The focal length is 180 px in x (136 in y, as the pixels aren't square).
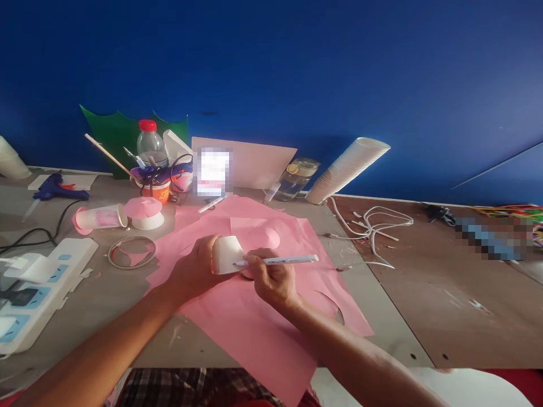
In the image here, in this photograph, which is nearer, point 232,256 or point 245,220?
point 232,256

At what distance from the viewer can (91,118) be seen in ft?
0.951

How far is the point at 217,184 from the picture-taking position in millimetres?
459

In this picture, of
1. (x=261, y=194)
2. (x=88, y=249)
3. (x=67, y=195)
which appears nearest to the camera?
(x=88, y=249)

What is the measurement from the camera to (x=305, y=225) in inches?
19.91

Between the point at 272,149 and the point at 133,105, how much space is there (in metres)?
0.365

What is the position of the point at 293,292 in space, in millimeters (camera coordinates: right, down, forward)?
(27, 167, 273)

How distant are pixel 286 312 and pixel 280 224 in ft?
0.826

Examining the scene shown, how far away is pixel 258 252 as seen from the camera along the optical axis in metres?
0.263

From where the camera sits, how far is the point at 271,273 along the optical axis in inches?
10.01

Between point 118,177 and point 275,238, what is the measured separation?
487 millimetres

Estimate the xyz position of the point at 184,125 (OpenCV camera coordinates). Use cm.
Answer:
(-18.7, -22.6, 35.6)

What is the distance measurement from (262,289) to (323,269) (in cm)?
21.2

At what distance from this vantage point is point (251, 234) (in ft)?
1.368

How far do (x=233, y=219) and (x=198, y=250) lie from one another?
0.168 metres

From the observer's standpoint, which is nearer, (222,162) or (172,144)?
(172,144)

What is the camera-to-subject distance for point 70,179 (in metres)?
0.354

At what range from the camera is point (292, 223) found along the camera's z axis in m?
0.495

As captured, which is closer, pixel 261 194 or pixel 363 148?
pixel 363 148

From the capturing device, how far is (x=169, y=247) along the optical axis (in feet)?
1.070

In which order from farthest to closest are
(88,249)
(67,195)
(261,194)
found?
(261,194), (67,195), (88,249)

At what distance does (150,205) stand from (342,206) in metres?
0.559

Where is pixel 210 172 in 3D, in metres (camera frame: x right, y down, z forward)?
(-0.156, -0.107, 0.443)
